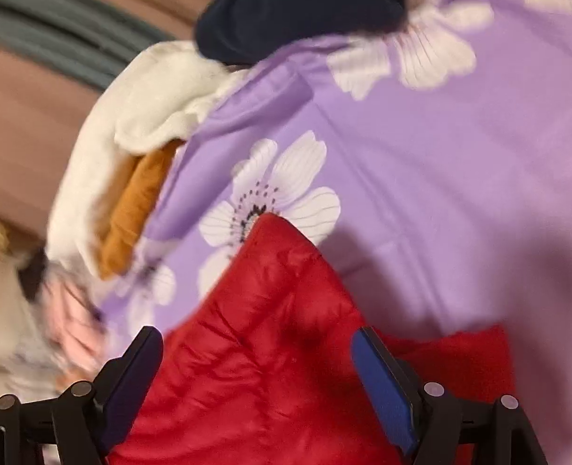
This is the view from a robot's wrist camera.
(1) How far from the camera would you say the spot at x=133, y=197 is?
Solution: 0.432 metres.
(2) Depth to the spot at x=161, y=272, please.
Solution: 0.487 metres.
(3) In this picture, how far from the camera is the spot at x=252, y=272?
Solution: 0.186 metres.
(4) Tell me if the spot at x=299, y=221 is nearer to the camera than 0.12 metres.
Solution: Nope.
(5) Is the camera closer to the spot at x=286, y=8 than to the spot at x=371, y=243?
Solution: Nope.
(6) Estimate the true distance between the spot at x=371, y=243 and the spot at x=252, y=272.
Solution: 0.096 metres.
(7) The spot at x=275, y=141: less than 0.2 metres from camera?
Solution: Nope.
(8) If you stretched a string from the spot at x=286, y=8 straight to the spot at x=299, y=221, how long would it be?
Solution: 0.249 metres.
